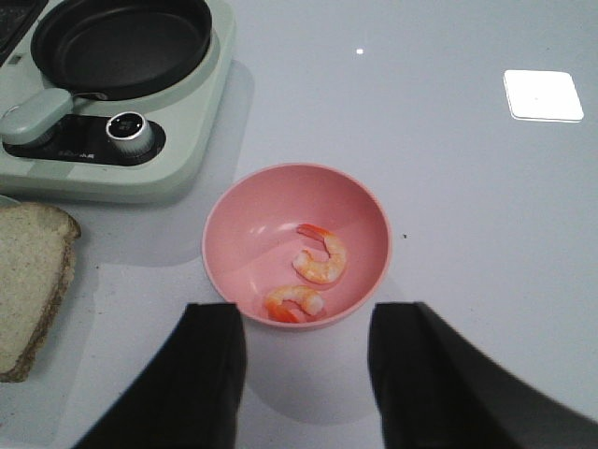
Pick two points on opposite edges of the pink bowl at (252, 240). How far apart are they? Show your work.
Physical size ~ 13.2 cm
Edges: (203, 246), (391, 246)
Size in pixels = 391 - 203 = 188 px
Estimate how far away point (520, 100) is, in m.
0.47
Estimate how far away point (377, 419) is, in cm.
30.9
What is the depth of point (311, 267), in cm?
35.4
